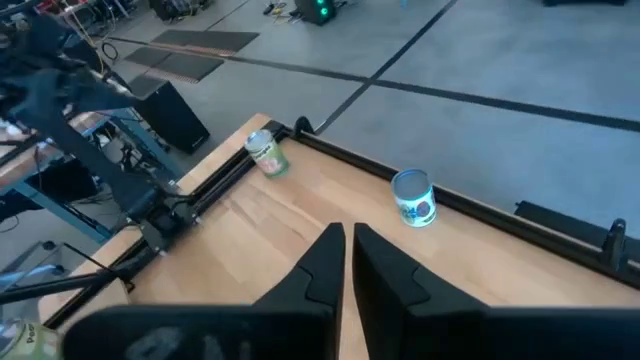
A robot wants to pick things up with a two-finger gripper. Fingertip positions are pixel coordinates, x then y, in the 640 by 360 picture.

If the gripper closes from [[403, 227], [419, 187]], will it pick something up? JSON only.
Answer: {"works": false, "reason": "finger_hits_object"}

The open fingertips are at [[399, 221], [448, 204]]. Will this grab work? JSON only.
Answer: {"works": false, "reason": "slips"}

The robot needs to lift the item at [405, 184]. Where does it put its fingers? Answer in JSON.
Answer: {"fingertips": [[388, 199], [438, 188]]}

